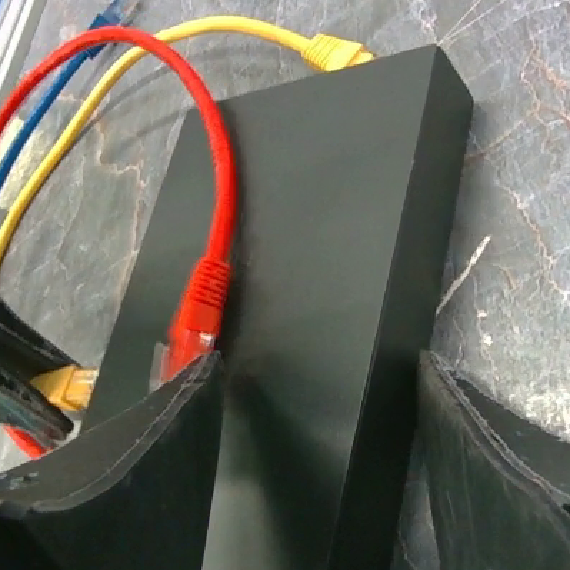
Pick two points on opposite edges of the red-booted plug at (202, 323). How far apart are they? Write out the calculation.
Real span ≈ 1.2 cm
Endpoints: (176, 314), (219, 330)
Apparent span = sqrt((219 - 176)^2 + (330 - 314)^2) = 46 px
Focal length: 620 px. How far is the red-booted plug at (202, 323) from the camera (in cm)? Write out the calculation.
Distance from the camera = focal length * real span / apparent span = 620 * 1.2 / 46 = 16.2 cm
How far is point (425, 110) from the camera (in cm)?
15.5
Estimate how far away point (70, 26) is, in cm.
39.6
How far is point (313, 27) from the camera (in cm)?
23.8
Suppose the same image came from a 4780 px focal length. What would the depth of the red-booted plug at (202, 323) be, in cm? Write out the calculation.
Distance from the camera = focal length * real span / apparent span = 4780 * 1.2 / 46 = 124.7 cm
